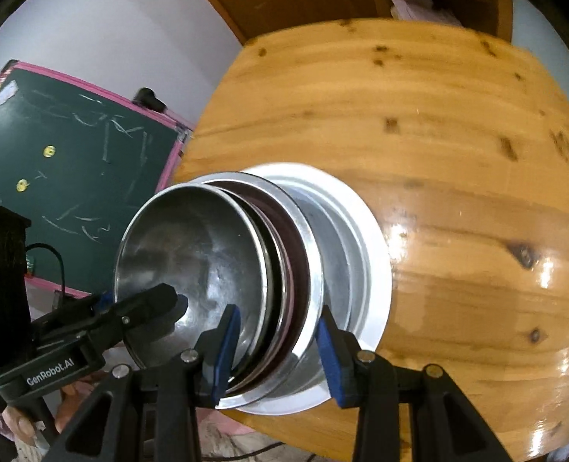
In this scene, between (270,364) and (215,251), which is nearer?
(270,364)

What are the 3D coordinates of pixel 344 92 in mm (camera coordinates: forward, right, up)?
(251, 74, 172)

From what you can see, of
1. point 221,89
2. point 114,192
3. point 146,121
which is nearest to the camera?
point 221,89

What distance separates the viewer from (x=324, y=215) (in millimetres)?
193

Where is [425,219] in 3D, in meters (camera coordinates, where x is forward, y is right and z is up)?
(0.172, 0.117, 0.011)

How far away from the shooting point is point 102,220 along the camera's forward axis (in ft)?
1.438

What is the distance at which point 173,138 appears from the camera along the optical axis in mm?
568

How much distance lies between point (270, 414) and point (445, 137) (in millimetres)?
301

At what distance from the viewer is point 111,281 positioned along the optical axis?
45.1 centimetres

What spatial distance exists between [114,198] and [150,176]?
0.367 ft

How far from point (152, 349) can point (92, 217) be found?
0.485m

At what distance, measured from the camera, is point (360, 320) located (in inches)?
6.00

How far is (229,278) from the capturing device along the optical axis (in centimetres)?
13.9

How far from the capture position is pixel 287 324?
10.7 centimetres

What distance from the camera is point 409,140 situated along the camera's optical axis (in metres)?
0.199

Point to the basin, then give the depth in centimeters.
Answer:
(373, 277), 15.7 centimeters

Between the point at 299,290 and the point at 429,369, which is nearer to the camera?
the point at 429,369

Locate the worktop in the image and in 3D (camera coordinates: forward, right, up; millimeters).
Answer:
(431, 118), at (197, 157, 123)

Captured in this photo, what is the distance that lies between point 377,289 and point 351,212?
0.203 feet
